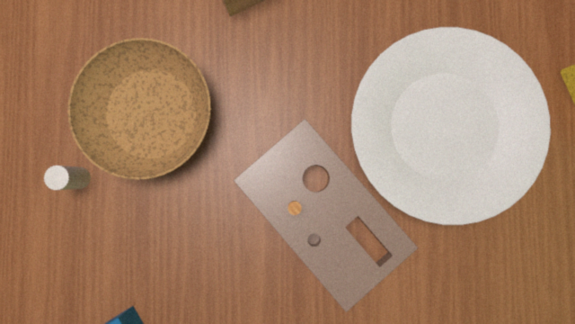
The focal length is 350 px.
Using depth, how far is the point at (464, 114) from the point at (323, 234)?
about 158 mm
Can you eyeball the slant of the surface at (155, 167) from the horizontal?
about 55 deg
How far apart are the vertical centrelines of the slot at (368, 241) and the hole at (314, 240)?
about 44 mm
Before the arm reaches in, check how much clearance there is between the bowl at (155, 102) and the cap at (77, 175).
about 18 mm
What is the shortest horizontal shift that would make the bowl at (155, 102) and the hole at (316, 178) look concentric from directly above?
about 149 mm
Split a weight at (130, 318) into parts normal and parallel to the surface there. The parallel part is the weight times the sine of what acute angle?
about 90 deg
